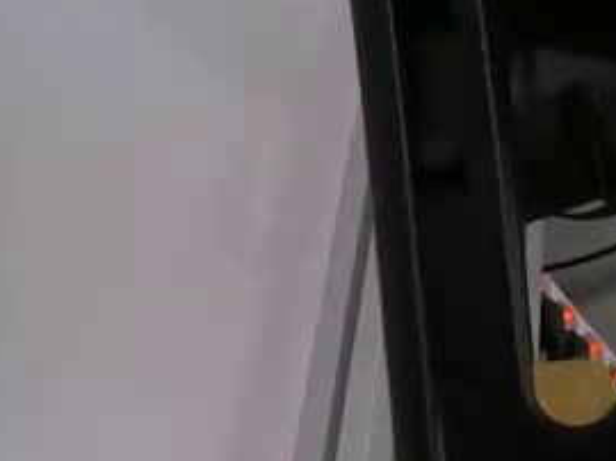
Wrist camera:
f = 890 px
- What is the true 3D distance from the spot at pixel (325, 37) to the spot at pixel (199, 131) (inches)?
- 4.6 inches.
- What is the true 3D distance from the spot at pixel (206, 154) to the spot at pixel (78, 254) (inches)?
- 3.2 inches.
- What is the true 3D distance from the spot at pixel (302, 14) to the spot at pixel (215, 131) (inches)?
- 4.0 inches.
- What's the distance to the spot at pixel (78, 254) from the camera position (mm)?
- 323 millimetres.
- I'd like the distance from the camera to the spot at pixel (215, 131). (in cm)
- 39.1 centimetres.
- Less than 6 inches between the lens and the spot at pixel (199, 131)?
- No.
